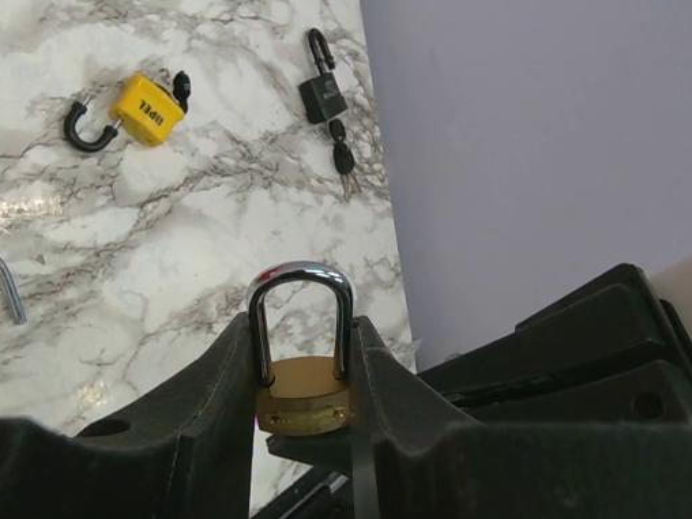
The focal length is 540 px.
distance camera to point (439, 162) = 0.757 m
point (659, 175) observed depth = 0.617 m
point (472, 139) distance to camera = 0.727 m
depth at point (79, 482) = 0.045 m
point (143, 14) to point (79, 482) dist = 0.475 m
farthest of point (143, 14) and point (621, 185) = point (621, 185)
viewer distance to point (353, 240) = 0.675 m
